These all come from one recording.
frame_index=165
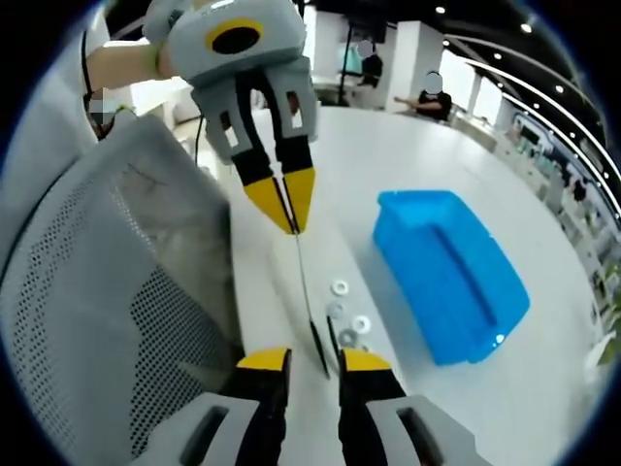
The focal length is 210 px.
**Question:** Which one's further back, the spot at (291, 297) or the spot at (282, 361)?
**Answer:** Checking the spot at (291, 297) against the spot at (282, 361), the farther from the camera turns out to be the spot at (291, 297).

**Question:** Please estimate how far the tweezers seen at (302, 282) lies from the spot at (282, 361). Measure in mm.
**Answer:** A straight line from the tweezers seen at (302, 282) to the spot at (282, 361) would be 97 mm long.

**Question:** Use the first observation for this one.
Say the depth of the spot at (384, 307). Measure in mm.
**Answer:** In camera coordinates, the spot at (384, 307) has a depth of 170 mm.

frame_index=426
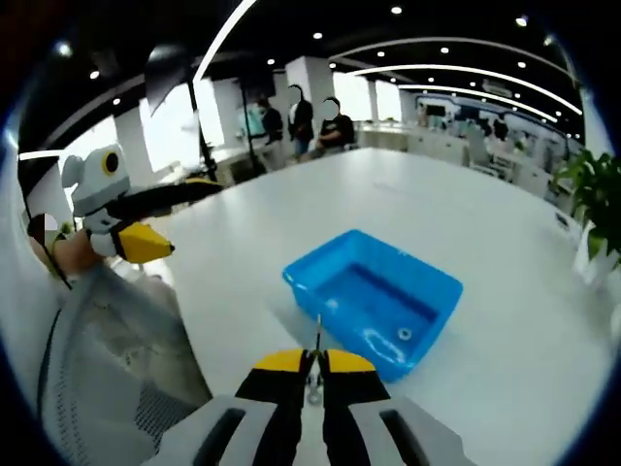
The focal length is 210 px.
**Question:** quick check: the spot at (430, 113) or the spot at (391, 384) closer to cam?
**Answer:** Checking the spot at (430, 113) against the spot at (391, 384), the one with less depth is the spot at (391, 384).

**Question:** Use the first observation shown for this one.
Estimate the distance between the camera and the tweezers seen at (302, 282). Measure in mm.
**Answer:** From the lens, the tweezers seen at (302, 282) are about 182 mm away.

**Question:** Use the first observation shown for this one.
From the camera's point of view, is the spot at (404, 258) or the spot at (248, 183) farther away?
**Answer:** Comparing the spot at (248, 183) with the spot at (404, 258), the object at greater depth is the spot at (404, 258).

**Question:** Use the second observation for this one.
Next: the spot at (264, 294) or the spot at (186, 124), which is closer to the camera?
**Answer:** Comparing the spot at (264, 294) and the spot at (186, 124), the smaller distance from the camera belongs to the spot at (264, 294).

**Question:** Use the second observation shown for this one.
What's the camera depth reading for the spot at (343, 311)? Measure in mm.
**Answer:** By my estimate, the spot at (343, 311) is 234 mm from the camera.

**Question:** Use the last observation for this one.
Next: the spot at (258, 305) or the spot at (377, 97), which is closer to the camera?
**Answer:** Looking at the spot at (258, 305) and the spot at (377, 97), what sits nearer the lens is the spot at (258, 305).

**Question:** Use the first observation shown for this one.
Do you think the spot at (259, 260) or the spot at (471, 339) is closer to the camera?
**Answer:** Of the spot at (259, 260) and the spot at (471, 339), the one in front from the camera's view is the spot at (471, 339).

